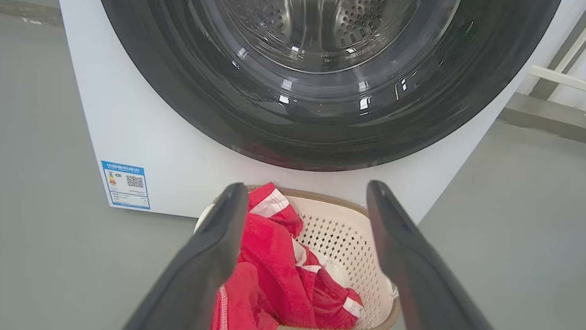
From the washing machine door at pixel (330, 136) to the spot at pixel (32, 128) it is 0.764 meters.
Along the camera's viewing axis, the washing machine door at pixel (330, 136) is 0.425 meters out.
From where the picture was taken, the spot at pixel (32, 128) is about 0.744 meters away.
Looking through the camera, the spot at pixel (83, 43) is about 0.392 meters away.
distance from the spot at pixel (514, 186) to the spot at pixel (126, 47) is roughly 1.163 meters
